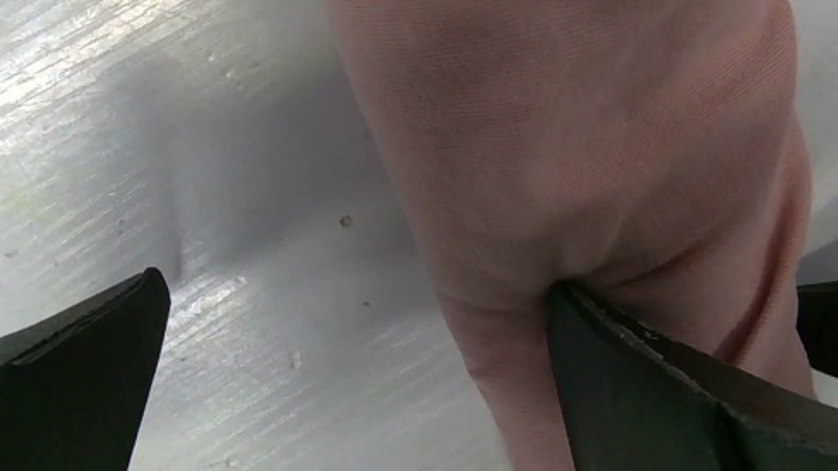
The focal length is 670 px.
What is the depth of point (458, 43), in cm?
11.8
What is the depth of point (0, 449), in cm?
8.6
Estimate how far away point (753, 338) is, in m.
0.143
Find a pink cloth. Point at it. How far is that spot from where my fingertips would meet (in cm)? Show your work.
Where the fingertips would meet: at (354, 293), depth ~ 14.9 cm
Pink cloth: at (557, 4), depth ~ 11.5 cm
Forward = object depth - fingertip depth = 11.5 - 14.9 = -3.4 cm
Right of the fingertips ~ 3.6 cm
Down from the fingertips ~ -5.4 cm
Straight-line distance = sqrt(forward**2 + right**2 + down**2) = sqrt((-3.4)**2 + 3.6**2 + (-5.4)**2) = 7.3 cm
